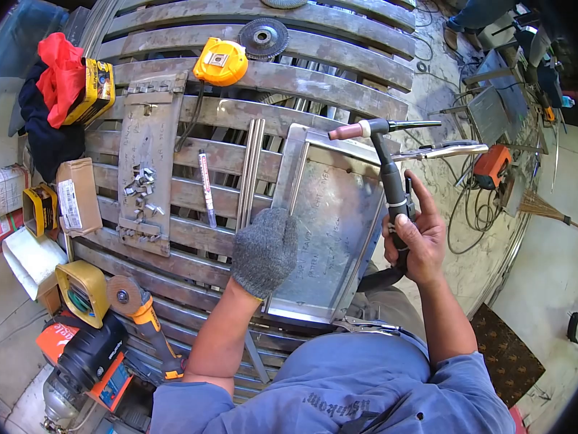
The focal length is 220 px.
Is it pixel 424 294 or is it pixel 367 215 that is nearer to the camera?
pixel 424 294

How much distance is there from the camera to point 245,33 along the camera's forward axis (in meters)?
0.28

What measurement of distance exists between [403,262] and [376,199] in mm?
126

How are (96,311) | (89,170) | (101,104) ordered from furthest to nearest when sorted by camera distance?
(96,311) > (89,170) > (101,104)

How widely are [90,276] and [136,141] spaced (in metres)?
0.36

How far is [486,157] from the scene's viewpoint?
1031mm

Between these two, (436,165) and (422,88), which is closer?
(422,88)

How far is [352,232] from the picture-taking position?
1.261 ft

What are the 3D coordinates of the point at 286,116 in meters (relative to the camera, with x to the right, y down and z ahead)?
(-0.003, -0.160, 0.329)

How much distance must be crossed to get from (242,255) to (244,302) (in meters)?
0.08

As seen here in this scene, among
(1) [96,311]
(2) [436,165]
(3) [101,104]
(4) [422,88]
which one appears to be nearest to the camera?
(3) [101,104]

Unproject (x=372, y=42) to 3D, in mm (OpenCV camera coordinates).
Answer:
(158, -321, 294)

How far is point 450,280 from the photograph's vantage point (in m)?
1.46

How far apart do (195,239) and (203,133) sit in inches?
37.93

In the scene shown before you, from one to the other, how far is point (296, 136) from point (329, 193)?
107 millimetres

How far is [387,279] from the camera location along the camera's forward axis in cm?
34.7

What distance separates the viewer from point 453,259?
1.41 meters

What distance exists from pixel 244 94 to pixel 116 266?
0.84 metres

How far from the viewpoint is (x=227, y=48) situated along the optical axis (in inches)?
10.26

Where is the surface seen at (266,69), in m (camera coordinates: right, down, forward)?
(-0.033, -0.241, 0.305)

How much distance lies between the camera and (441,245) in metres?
0.26

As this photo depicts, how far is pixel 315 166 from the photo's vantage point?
1.147 feet

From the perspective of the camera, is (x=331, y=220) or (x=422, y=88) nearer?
(x=331, y=220)
